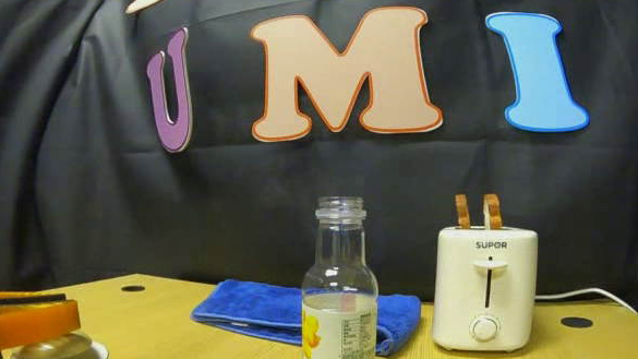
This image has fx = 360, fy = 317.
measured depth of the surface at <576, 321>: 39.1 cm
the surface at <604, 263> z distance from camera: 47.5 cm
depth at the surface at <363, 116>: 66.1 cm
